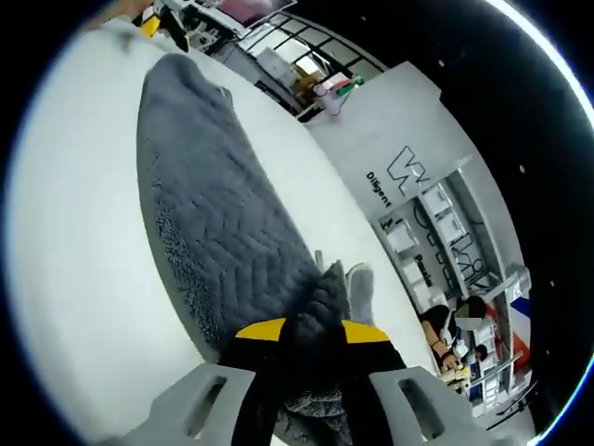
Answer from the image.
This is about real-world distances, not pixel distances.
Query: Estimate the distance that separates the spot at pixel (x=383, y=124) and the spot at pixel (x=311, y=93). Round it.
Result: Approximately 1.1 m
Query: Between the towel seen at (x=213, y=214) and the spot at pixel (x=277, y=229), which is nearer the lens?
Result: The towel seen at (x=213, y=214)
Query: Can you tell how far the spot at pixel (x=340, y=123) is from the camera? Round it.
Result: Approximately 2.4 m
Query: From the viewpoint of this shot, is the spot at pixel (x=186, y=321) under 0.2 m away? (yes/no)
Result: Yes
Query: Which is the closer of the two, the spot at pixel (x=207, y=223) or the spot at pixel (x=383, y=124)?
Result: The spot at pixel (x=207, y=223)
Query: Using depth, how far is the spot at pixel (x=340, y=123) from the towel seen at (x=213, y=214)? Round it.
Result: Approximately 2.8 m
